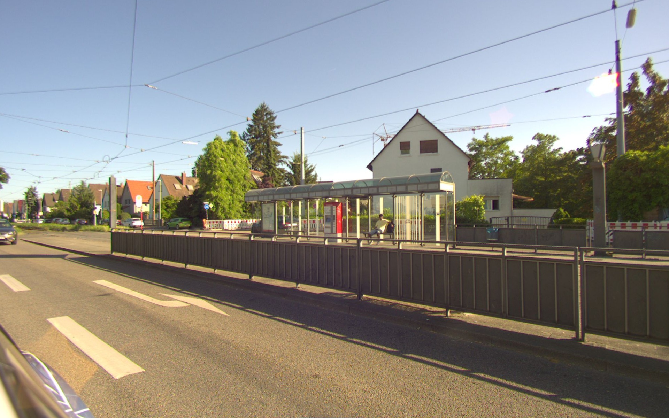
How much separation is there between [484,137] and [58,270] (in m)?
54.4

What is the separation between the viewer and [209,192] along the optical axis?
141ft

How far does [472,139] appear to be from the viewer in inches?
2172

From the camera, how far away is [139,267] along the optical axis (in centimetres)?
1015

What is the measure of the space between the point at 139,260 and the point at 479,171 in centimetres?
5023

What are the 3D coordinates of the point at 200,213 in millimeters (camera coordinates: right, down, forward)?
(-18058, 795, 48787)

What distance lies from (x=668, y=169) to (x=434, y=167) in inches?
738

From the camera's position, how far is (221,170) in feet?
145

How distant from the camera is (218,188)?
43.0 metres

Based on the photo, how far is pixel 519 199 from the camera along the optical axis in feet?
120

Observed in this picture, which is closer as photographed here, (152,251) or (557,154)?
(152,251)

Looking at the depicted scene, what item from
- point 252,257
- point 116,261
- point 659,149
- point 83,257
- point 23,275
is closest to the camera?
point 252,257

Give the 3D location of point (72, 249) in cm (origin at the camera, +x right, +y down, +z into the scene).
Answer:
(-1180, 186, 1596)

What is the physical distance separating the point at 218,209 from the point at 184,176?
34.0 meters

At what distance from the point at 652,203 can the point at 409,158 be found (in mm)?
19995

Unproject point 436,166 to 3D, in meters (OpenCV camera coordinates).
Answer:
(10.58, -3.94, 34.19)

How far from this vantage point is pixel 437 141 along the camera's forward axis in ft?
113

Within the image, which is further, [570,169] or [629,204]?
[570,169]

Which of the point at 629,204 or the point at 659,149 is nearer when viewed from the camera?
the point at 629,204

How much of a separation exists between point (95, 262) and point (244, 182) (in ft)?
122

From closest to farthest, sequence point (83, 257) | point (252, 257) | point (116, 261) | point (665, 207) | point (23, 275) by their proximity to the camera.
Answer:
1. point (252, 257)
2. point (23, 275)
3. point (116, 261)
4. point (83, 257)
5. point (665, 207)

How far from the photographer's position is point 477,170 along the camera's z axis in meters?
54.7

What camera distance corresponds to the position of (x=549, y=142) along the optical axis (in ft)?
135
